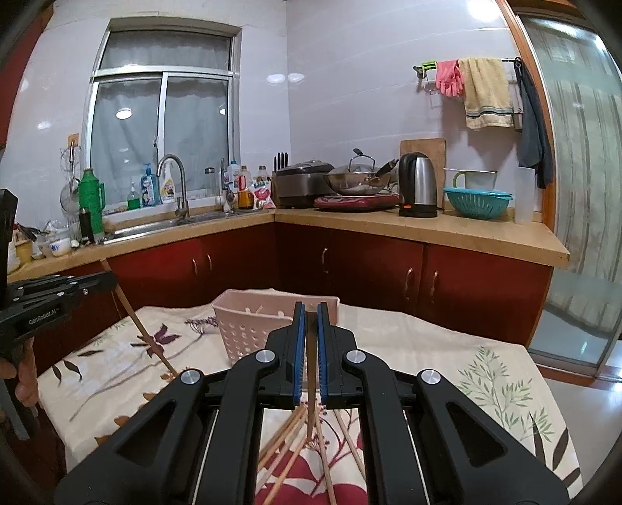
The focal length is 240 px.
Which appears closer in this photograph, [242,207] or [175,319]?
[175,319]

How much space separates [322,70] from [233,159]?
931mm

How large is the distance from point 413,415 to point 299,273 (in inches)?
40.62

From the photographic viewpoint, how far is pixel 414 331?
49.4 centimetres

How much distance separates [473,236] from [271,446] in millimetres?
601

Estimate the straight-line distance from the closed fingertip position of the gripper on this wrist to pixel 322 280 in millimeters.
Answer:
849

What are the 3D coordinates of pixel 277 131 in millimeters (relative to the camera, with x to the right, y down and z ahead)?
(-261, -917, 1688)

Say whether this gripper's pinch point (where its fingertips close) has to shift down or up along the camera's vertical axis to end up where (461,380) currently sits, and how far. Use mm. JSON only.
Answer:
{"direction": "down", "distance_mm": 187}

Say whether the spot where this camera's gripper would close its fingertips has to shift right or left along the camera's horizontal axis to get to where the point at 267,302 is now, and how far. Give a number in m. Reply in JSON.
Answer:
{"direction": "left", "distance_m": 0.071}

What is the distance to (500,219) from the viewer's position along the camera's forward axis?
720mm

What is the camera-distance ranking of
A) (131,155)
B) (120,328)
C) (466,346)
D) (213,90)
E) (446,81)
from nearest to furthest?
(466,346)
(120,328)
(446,81)
(131,155)
(213,90)

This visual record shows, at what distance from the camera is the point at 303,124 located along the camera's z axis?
163.5 centimetres

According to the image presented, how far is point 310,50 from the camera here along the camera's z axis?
1.377 m

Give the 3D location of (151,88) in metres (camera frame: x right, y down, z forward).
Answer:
(-1.133, -1.146, 1.119)

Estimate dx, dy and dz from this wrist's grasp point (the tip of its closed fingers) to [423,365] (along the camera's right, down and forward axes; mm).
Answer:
(202, 173, 236)

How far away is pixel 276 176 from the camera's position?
4.093 ft

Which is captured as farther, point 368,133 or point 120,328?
point 368,133

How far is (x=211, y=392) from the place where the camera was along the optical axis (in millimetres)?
65

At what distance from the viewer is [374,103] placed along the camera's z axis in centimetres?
117.8

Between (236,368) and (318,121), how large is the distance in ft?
5.684

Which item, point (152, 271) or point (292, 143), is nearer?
point (152, 271)

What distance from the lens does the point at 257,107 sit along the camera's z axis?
153.0 cm

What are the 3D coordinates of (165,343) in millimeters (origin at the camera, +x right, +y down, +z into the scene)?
(-336, 215, 445)

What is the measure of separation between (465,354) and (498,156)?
92.4cm

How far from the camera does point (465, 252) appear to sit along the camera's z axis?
529 millimetres

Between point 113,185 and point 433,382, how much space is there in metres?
1.793

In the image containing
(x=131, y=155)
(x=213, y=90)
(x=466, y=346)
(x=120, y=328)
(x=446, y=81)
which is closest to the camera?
(x=466, y=346)
